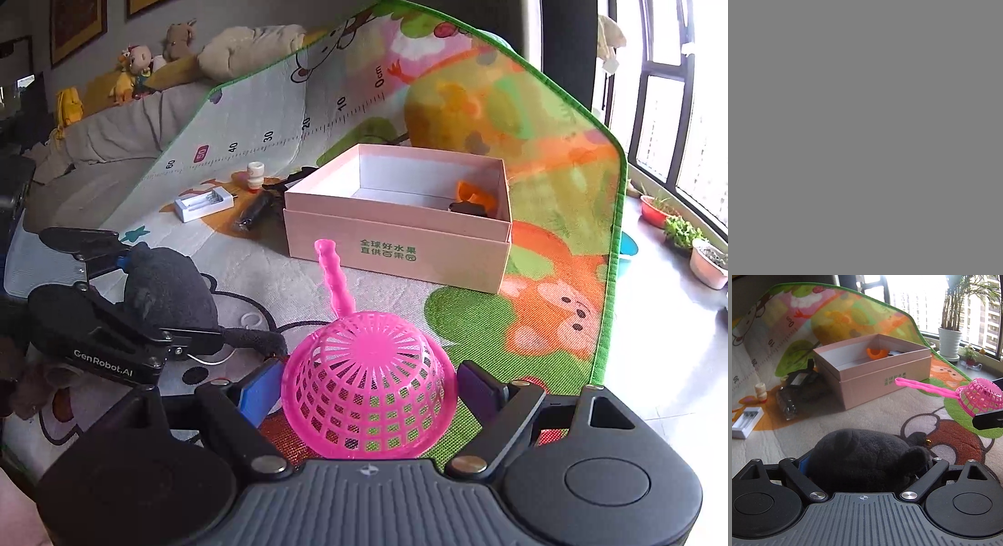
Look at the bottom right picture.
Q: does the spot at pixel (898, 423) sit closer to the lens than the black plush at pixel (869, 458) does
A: No
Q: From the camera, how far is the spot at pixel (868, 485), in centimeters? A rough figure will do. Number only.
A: 9
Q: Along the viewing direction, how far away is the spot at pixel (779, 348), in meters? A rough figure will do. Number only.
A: 0.45
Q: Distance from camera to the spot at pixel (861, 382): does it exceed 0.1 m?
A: Yes
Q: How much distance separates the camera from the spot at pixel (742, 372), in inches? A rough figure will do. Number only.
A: 17
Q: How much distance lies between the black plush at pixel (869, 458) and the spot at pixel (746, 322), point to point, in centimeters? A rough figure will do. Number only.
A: 73
